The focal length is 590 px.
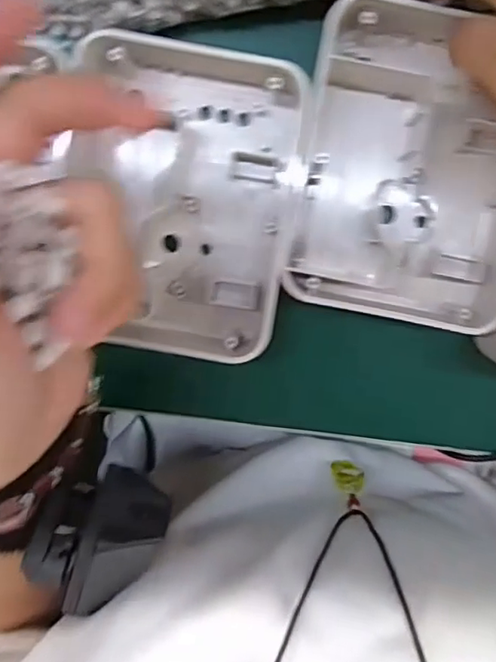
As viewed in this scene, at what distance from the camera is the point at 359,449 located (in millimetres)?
335

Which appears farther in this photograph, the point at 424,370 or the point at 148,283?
the point at 424,370

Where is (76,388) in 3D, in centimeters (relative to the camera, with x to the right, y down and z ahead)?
(-5.7, 1.9, 20.3)

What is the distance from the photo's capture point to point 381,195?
0.28m

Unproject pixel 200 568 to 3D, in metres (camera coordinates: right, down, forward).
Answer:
(-0.019, 0.093, 0.240)

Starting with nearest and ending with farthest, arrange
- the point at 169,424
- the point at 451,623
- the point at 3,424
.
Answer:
the point at 3,424
the point at 451,623
the point at 169,424

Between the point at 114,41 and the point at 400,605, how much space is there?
9.70 inches

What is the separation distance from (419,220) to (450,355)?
9.5cm

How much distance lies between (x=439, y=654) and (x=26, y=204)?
19.1 cm

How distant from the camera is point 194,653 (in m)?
0.21

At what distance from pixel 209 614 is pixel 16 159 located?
16.8cm

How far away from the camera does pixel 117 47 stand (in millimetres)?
243

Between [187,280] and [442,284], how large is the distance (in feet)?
0.40

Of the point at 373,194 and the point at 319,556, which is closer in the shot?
the point at 319,556

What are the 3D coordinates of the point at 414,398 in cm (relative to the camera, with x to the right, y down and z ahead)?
(9.8, 3.9, 34.5)

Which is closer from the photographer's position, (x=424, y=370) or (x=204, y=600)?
(x=204, y=600)

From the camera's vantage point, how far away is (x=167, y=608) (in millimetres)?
224

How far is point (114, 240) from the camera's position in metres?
0.17

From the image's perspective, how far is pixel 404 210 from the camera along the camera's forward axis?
27.7 cm

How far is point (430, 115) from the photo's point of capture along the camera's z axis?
0.869 ft

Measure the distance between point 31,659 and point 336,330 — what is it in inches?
8.26

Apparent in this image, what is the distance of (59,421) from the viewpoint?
0.655 ft

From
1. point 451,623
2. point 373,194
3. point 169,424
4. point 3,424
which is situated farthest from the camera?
point 169,424
